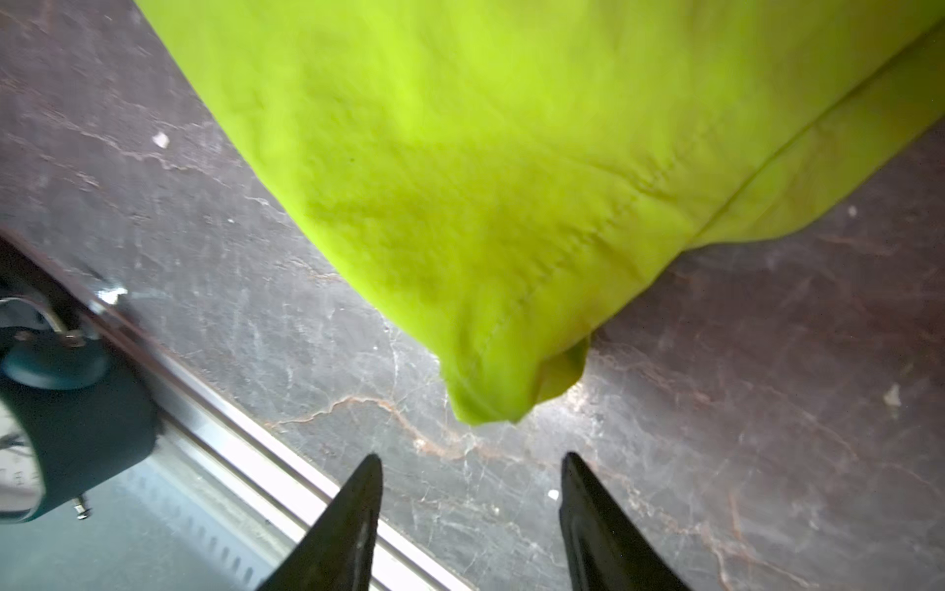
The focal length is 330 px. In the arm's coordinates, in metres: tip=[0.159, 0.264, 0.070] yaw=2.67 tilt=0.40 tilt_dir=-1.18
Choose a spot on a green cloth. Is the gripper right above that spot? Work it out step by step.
Green cloth: pixel (500, 152)
Where the gripper would land: (503, 379)
Gap right in the image ≈ 0.001 m
Gap up in the image ≈ 0.087 m
Image right, in the arm's axes = (cos(yaw), sin(yaw)) = (cos(2.67), sin(2.67)) = (-0.891, 0.454)
Image up, in the arm's axes = (-sin(yaw), cos(yaw)) = (-0.454, -0.891)
Move = gap right × image right + gap up × image up = 0.001 × (-0.891, 0.454) + 0.087 × (-0.454, -0.891) = (-0.040, -0.077) m
Target = tip + move = (0.159, 0.264) + (-0.040, -0.077) = (0.119, 0.187) m
Distance to move = √((-0.040)² + (-0.077)²) = 0.087 m
Lined up (within 0.02 m)? 0.087 ≥ 0.02, so no
